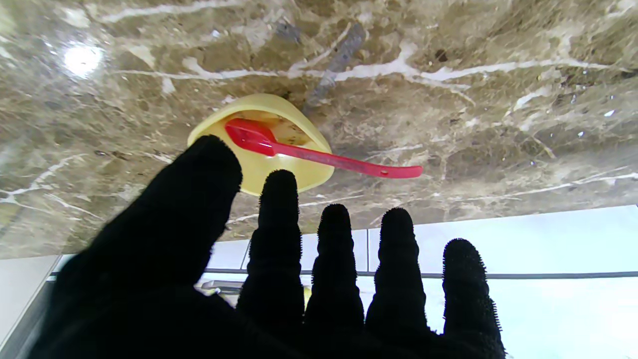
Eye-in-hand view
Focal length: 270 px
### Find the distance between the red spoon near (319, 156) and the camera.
202 mm or so.

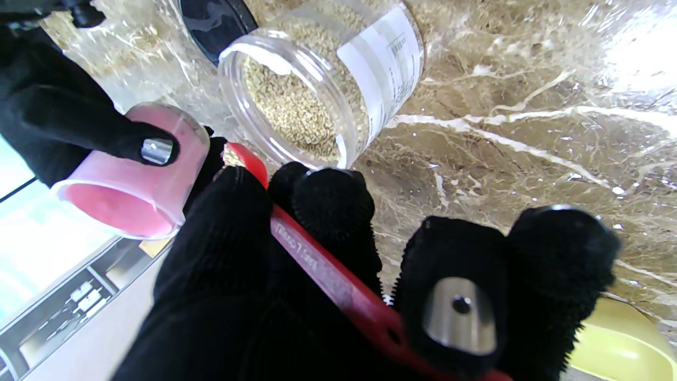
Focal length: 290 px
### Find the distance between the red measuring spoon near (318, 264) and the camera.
75 mm or so.

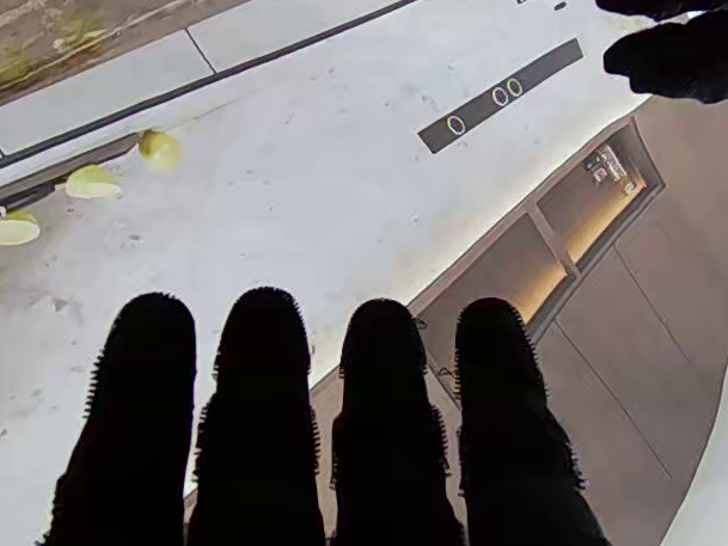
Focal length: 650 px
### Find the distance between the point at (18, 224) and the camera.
587 mm or so.

